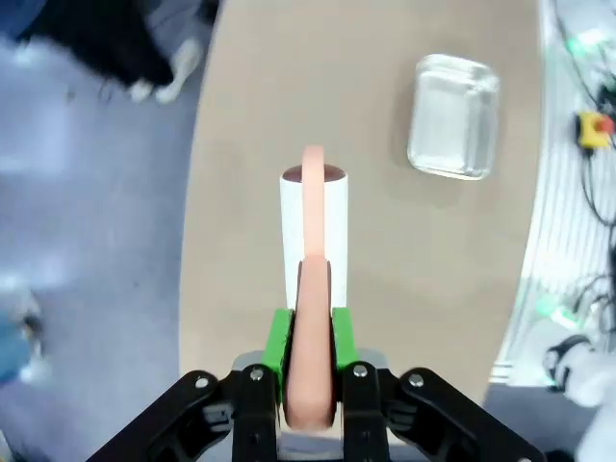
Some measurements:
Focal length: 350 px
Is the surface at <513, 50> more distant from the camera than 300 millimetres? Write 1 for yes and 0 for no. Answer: 1
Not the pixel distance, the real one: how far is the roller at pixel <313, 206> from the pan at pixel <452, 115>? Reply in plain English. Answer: My estimate is 454 millimetres.
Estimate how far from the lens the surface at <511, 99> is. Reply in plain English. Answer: Roughly 501 millimetres.
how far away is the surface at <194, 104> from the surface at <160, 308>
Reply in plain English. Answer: My estimate is 953 millimetres.
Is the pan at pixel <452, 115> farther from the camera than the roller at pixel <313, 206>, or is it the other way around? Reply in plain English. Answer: The pan is the more distant one.
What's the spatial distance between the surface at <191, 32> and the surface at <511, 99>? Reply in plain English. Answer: That's roughly 1419 millimetres.
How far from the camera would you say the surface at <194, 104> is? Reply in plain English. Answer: Estimated at 1401 millimetres.
